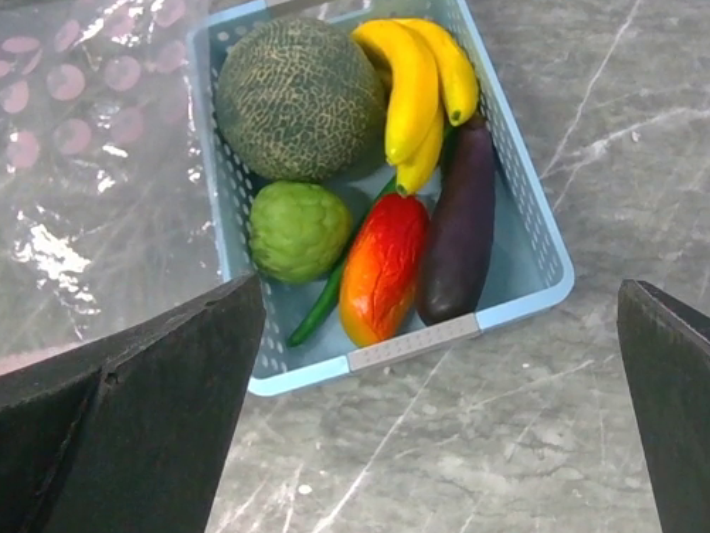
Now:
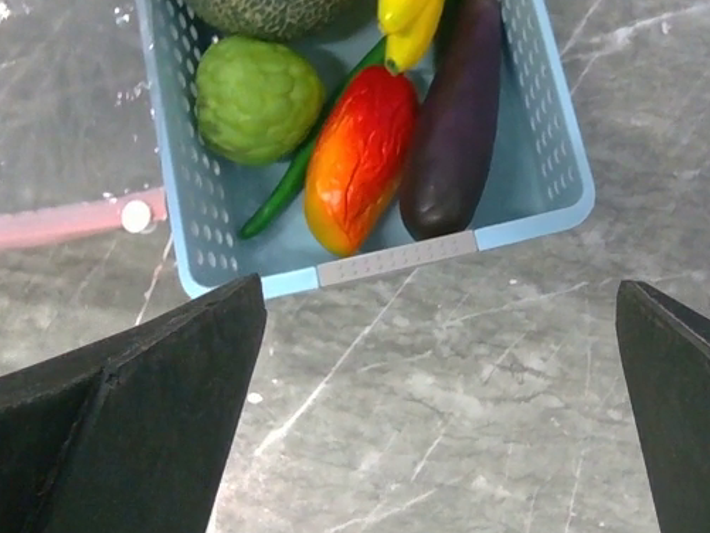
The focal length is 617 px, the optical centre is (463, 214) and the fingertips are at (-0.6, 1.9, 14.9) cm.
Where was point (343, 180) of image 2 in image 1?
[369, 287]
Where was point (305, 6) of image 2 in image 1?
[331, 152]
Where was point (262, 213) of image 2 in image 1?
[306, 323]
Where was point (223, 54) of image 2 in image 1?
[270, 195]
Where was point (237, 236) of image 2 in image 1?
[286, 344]
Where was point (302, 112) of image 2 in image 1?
[333, 235]
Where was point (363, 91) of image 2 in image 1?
[381, 213]
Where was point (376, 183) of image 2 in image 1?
[396, 287]
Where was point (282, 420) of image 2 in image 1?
[330, 508]
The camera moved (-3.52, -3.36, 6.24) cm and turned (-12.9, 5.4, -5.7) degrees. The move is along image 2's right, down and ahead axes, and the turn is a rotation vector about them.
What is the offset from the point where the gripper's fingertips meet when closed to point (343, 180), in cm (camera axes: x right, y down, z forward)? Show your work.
In image 1: (369, 287)
Lens distortion: small
With the camera's turn undone = (369, 287) rotated by (12.9, -5.4, 5.7) degrees = (308, 135)
Disparity in y = 135 - 180 = -45 px
Pixels from centre = 135 - 214 = -79 px
Depth = (focal length * move down - pixels from centre * move ahead) / disparity = (617 * (-3.36) - (-79) * 6.24) / (-45) = (-2073.12 - (-492.96)) / (-45) = -1580.16 / (-45) = 35.1 cm
Right of the camera = (x - centre x) * depth / focal length = (343 - 463) * 35.1 / 617 = -6.8 cm
Down from the camera = (y - centre y) * depth / focal length = (180 - 214) * 35.1 / 617 = -1.9 cm
Offset = (right, down, depth) - fingertips = (-6.8, -1.9, 35.1) - (-0.6, 1.9, 14.9) = (-6.2, -3.8, 20.2) cm
Would the fingertips close on that exact spot? no
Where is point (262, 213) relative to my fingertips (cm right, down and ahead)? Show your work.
In image 1: (306, 323)
Lens distortion: small
With the camera's turn undone = (306, 323) rotated by (12.9, -5.4, 5.7) degrees = (241, 165)
Disparity in y = 165 - 213 = -48 px
Pixels from centre = 165 - 214 = -49 px
Depth = (focal length * move down - pixels from centre * move ahead) / disparity = (617 * (-3.36) - (-49) * 6.24) / (-48) = (-2073.12 - (-305.76)) / (-48) = -1767.36 / (-48) = 36.8 cm
Right of the camera = (x - centre x) * depth / focal length = (262 - 463) * 36.8 / 617 = -12.0 cm
Down from the camera = (y - centre y) * depth / focal length = (213 - 214) * 36.8 / 617 = -0.1 cm
Offset = (right, down, depth) - fingertips = (-12.0, -0.1, 36.8) - (-0.6, 1.9, 14.9) = (-11.4, -2.0, 21.9) cm
Would the fingertips close on that exact spot? no
